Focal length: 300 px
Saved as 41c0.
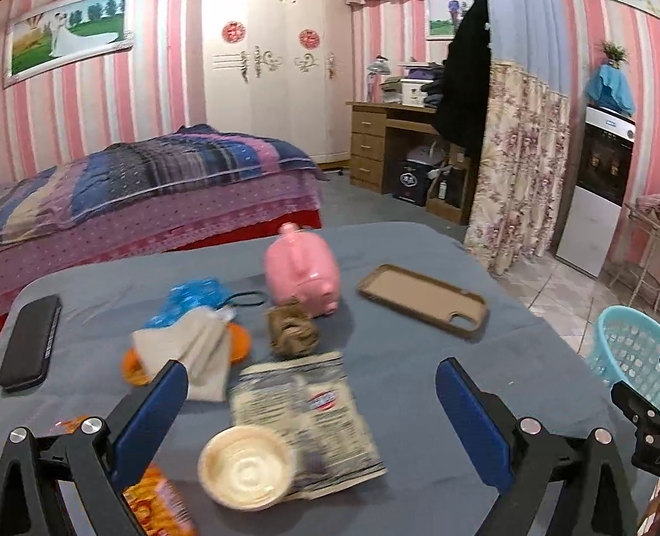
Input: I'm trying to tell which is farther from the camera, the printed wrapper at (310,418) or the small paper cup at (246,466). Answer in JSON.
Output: {"answer": "printed wrapper"}
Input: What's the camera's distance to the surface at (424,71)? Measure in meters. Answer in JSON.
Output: {"answer_m": 1.95}
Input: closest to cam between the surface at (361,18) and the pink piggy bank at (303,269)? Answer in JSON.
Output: {"answer": "pink piggy bank at (303,269)"}
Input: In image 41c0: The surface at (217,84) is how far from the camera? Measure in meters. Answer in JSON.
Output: {"answer_m": 2.02}
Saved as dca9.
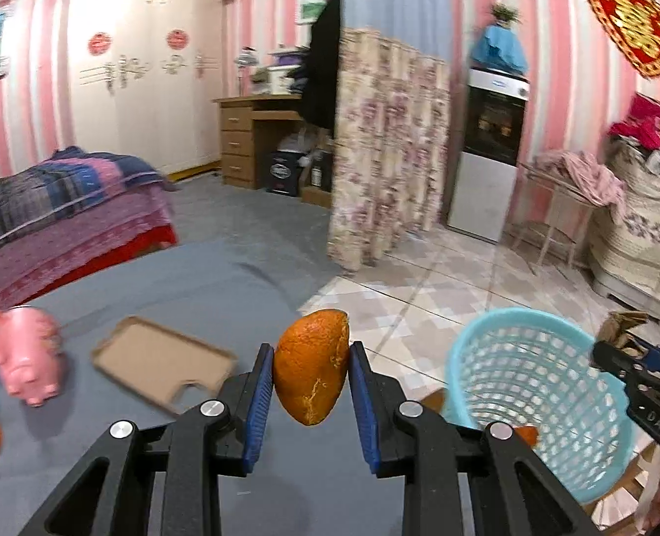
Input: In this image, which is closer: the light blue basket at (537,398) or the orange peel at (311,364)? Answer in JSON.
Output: {"answer": "orange peel"}
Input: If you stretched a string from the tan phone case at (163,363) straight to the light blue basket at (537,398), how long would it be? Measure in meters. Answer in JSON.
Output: {"answer_m": 0.48}
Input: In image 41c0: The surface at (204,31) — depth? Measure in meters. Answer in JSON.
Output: {"answer_m": 1.73}
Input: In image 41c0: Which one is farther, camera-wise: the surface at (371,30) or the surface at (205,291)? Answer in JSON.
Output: {"answer": "surface at (371,30)"}
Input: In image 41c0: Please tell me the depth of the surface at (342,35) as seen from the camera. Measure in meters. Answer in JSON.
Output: {"answer_m": 2.45}
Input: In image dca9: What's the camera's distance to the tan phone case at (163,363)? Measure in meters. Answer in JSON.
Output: {"answer_m": 0.23}
